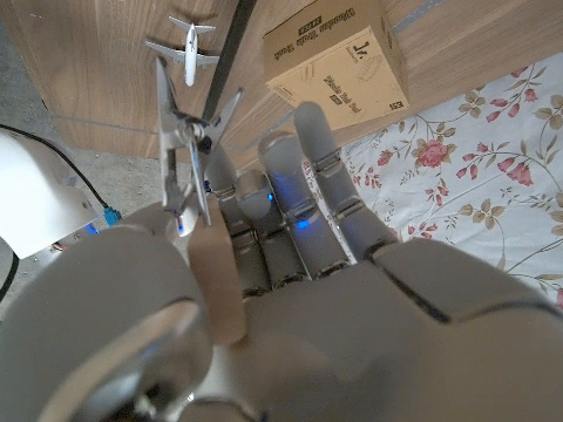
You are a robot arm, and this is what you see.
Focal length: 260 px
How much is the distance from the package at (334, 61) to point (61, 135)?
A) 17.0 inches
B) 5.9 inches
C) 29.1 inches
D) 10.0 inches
C
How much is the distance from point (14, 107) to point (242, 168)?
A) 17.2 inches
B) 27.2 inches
B
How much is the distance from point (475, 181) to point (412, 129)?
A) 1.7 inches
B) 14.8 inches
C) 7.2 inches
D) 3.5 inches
C
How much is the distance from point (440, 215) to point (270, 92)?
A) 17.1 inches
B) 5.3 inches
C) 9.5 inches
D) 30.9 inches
A
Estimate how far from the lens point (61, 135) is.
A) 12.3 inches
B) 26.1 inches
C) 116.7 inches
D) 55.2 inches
B
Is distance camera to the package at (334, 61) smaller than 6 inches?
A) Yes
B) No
B
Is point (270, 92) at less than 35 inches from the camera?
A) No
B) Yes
B
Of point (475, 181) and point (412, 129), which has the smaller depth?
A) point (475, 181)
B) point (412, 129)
A
